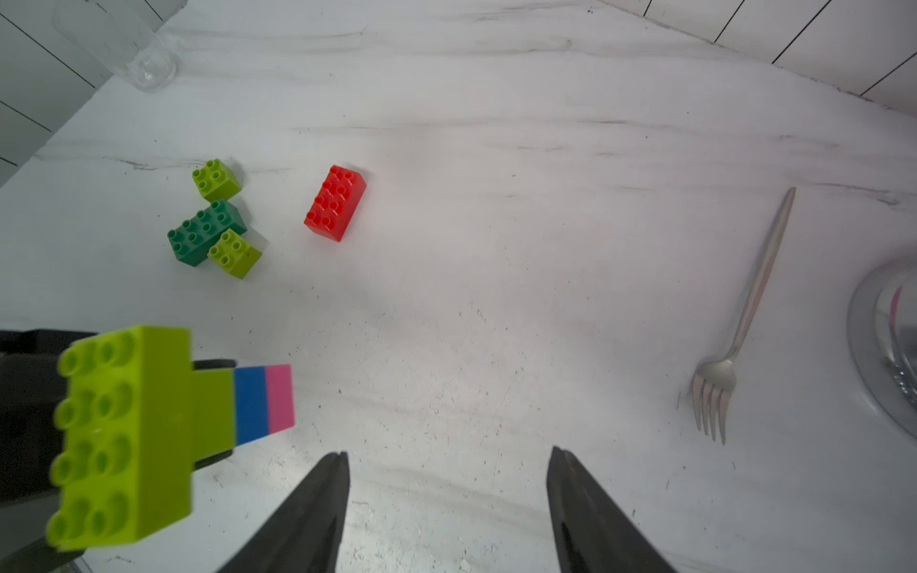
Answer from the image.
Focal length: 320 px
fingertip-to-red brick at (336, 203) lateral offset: Left: 10.7 cm.
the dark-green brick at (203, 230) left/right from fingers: Left: 23.9 cm.
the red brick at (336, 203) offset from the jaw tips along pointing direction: 24.2 cm.
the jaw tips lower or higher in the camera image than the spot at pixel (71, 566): Higher.
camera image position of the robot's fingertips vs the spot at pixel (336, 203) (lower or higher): Lower.
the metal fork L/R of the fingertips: Right.
